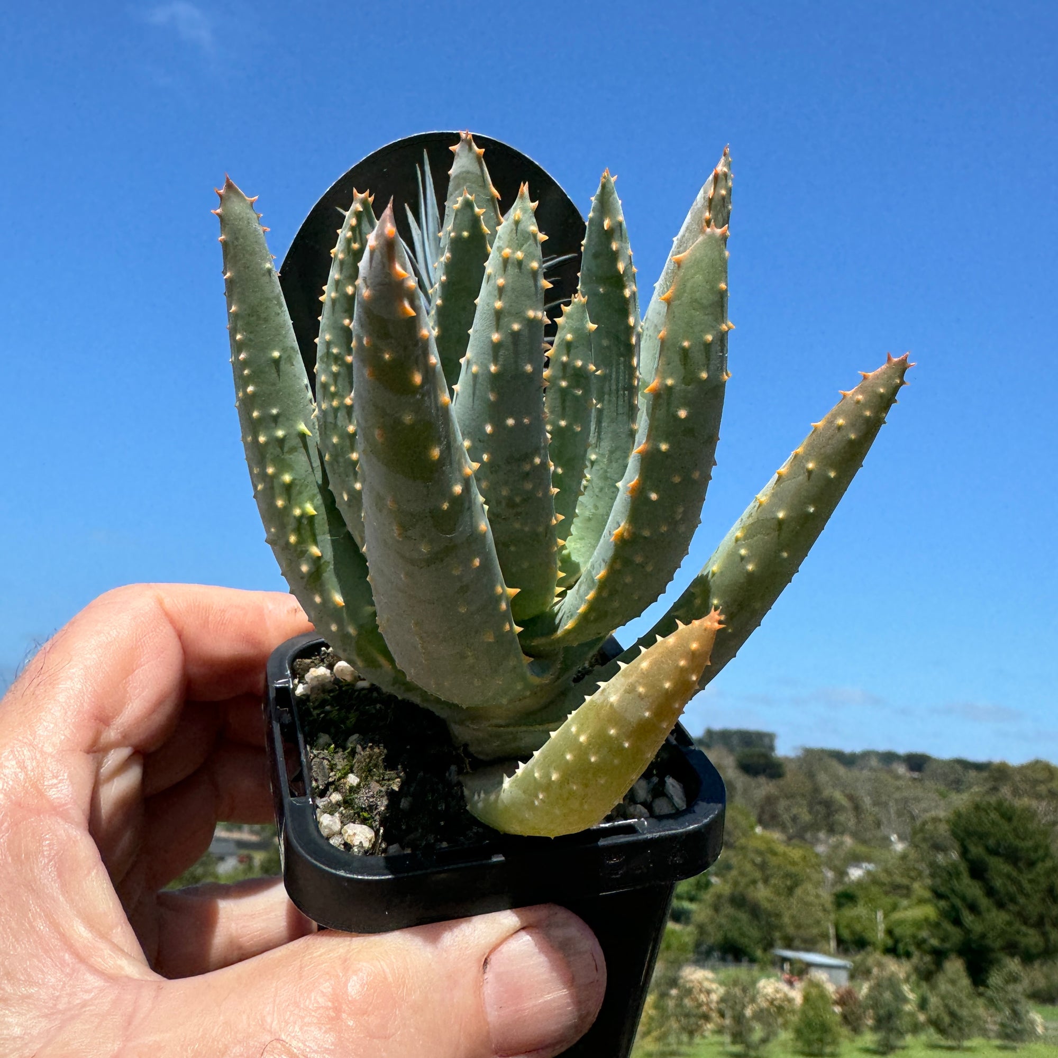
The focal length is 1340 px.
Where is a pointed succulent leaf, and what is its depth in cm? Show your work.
Position in the image: (424, 500)
Edges: (386, 208), (466, 703)
Size in the image = √((466 - 386)² + (703 - 208)²) = 501 px
Actual size ≈ 7.5 cm
Distance = focal length × actual size / size in the image = 1340 × 7.5 / 501 = 20.1 cm
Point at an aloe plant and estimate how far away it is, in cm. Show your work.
Position in the image: (516, 477)
Edges: (352, 202), (669, 726)
Size in the image = √((669 - 352)² + (726 - 202)²) = 612 px
Actual size ≈ 9.3 cm
Distance = focal length × actual size / size in the image = 1340 × 9.3 / 612 = 20.4 cm
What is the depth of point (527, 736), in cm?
20.7
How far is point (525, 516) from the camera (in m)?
0.204
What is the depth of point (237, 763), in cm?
22.1
